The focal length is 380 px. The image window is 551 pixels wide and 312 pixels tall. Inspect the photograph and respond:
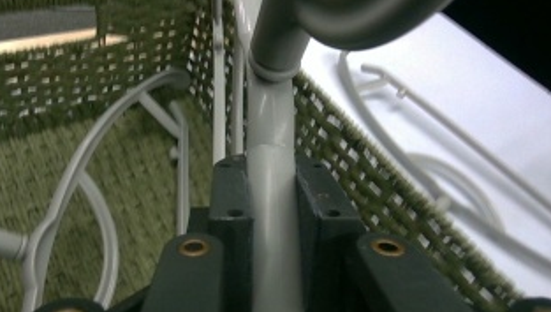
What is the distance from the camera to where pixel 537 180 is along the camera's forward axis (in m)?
0.495

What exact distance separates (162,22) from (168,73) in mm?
48

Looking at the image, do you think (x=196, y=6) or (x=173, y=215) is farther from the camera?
(x=196, y=6)

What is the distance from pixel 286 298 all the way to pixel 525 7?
1192mm

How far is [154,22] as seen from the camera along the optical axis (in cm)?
30.2

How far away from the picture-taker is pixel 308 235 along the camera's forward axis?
0.082 meters

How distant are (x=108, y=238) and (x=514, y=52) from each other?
1157 mm

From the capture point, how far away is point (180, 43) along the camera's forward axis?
0.336m

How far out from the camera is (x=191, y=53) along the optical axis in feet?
1.137

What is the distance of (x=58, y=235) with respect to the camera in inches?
9.59

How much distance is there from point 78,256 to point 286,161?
203mm

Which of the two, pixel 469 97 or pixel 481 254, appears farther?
pixel 469 97

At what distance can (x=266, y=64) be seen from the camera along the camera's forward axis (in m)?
0.101

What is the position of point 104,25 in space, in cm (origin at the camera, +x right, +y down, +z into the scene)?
(-12.9, -9.8, 27.6)

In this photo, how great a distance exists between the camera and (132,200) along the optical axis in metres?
0.279

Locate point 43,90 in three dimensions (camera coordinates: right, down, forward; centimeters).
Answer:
(-18.1, -5.1, 28.0)

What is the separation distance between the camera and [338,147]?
0.817 feet

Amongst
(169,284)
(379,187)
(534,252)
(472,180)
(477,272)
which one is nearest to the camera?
(169,284)

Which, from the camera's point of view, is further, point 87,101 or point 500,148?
point 500,148

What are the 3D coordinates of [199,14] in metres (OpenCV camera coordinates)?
(-0.064, -0.118, 0.317)

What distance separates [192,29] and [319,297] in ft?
0.981

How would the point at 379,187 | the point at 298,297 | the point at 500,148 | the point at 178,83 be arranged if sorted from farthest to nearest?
the point at 500,148, the point at 178,83, the point at 379,187, the point at 298,297

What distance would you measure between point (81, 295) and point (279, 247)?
19.7 cm
